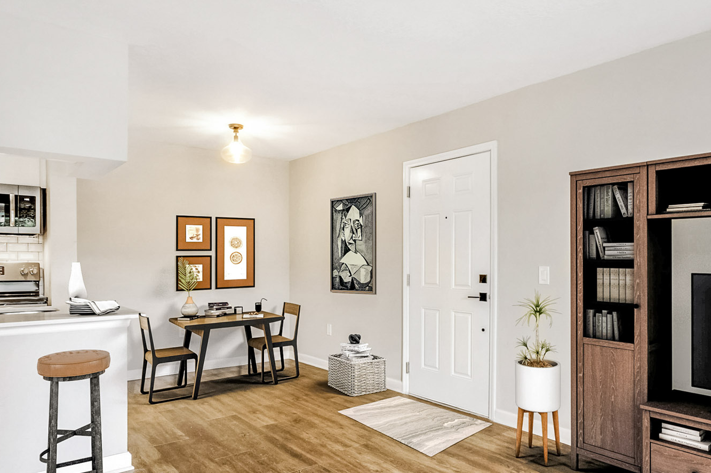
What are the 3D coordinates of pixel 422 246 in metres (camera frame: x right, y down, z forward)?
(0.65, 0.10, 4.76)

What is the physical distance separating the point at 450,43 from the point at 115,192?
398 centimetres

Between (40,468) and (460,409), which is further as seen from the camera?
(460,409)

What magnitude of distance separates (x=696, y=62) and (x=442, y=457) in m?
2.88

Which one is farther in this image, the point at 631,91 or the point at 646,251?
the point at 631,91

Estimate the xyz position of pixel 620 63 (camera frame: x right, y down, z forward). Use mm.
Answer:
(1736, -1122, 3300)

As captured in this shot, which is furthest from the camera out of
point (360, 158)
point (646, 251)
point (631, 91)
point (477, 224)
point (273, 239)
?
point (273, 239)

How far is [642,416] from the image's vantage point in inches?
101

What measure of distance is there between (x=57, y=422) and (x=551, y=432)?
320 cm

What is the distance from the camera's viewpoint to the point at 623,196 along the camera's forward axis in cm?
297

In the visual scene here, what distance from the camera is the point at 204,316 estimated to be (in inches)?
214

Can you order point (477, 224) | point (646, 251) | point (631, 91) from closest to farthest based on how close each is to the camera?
1. point (646, 251)
2. point (631, 91)
3. point (477, 224)

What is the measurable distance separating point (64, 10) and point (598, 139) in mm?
3310

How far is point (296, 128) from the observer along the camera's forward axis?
5142mm

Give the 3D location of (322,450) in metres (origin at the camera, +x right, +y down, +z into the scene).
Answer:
(-0.23, 1.49, 3.40)

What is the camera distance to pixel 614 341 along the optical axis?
2884 mm

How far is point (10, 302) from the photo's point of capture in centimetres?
481

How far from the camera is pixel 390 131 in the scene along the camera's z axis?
518cm

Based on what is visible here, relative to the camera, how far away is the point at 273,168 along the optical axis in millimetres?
6705

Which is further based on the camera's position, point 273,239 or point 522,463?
point 273,239

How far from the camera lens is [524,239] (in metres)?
3.79

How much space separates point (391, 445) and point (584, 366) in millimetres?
1431

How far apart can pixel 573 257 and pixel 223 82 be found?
9.17ft
